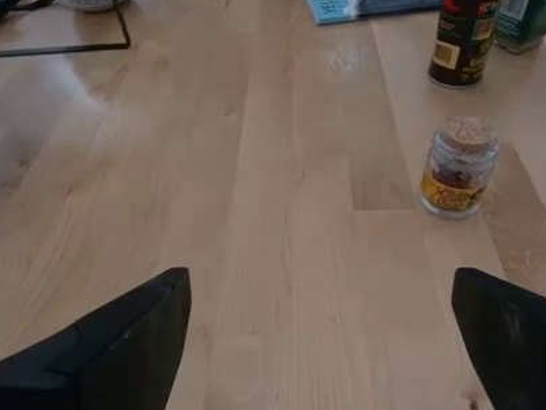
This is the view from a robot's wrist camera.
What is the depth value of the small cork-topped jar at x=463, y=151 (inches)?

10in.

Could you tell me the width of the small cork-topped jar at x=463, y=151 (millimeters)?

37mm.

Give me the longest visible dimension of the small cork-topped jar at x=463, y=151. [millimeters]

64mm.

